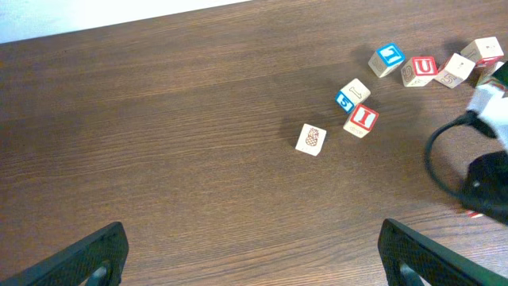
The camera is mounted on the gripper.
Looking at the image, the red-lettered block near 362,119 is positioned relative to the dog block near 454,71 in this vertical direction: down.
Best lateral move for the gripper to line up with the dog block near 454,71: right.
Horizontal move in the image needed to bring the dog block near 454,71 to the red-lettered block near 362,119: left.
